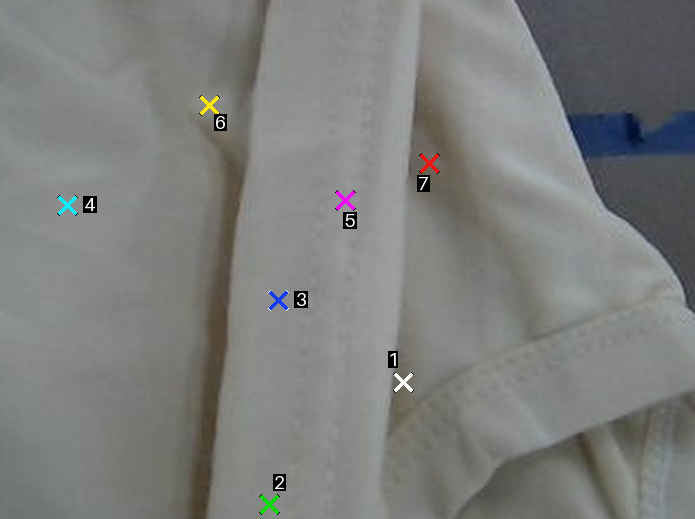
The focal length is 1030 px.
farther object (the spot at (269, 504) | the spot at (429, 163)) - The spot at (429, 163).
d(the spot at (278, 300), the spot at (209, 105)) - 1.6 in.
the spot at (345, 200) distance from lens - 7.3 in.
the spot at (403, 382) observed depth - 7.4 in.
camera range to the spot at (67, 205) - 7.2 in.
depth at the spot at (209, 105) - 7.6 in.
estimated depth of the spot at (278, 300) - 7.1 in.
